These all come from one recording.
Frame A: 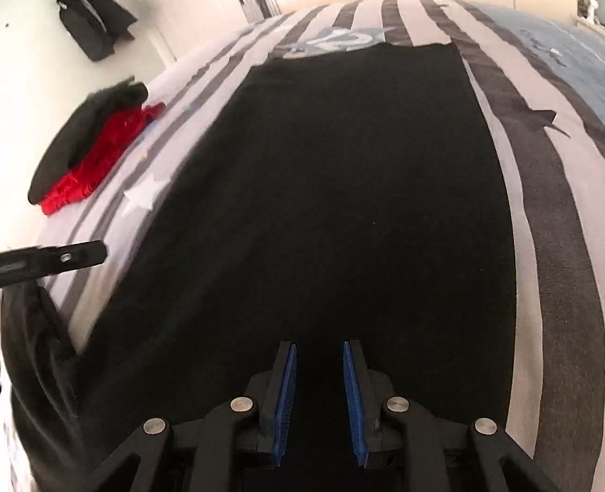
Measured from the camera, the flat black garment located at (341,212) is 16.4 centimeters away.
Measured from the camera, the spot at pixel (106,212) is 30.1 centimeters away.
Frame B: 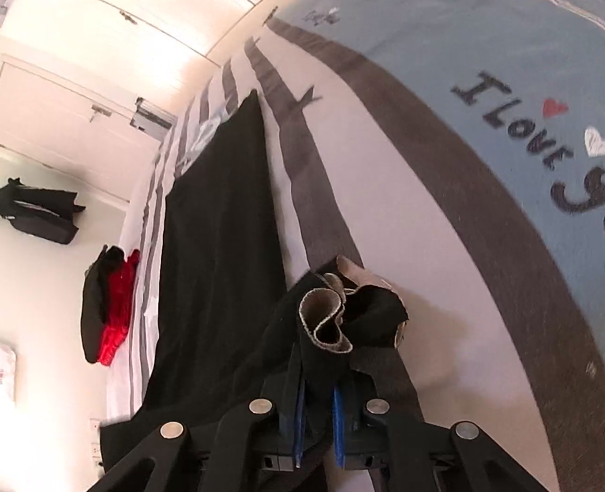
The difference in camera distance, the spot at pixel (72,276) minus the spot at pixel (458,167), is 155.8 centimeters.
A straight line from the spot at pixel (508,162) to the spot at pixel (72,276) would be 249.0 centimeters long.
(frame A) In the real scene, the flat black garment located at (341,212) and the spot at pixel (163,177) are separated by 22.4 centimeters, point to point.
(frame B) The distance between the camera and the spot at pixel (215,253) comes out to 30.9 centimeters.
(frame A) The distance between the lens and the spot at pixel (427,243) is 13.7 centimeters.
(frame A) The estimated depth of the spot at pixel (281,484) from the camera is 9.3 centimeters.
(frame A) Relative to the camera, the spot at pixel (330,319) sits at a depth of 13.1 centimeters.
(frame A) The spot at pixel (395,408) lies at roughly 6.7 centimeters from the camera.
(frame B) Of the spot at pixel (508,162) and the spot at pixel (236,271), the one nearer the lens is the spot at pixel (508,162).
